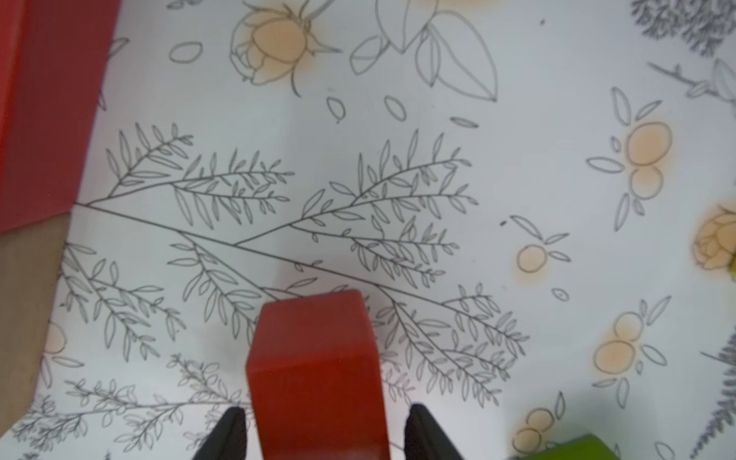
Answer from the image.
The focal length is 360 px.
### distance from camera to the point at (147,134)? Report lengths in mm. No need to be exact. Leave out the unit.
87

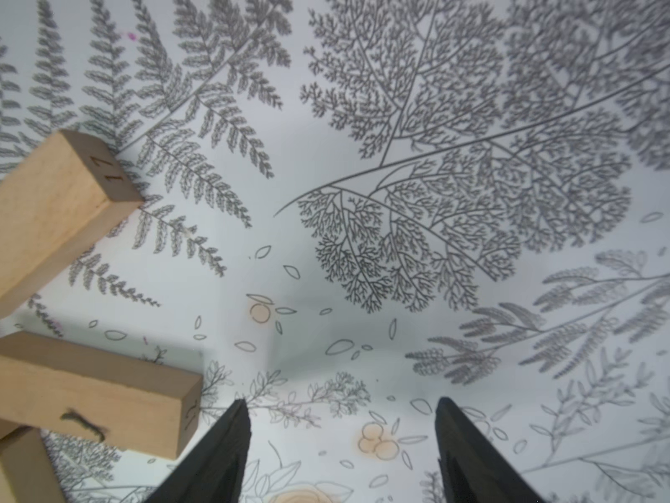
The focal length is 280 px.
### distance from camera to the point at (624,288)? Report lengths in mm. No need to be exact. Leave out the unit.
96

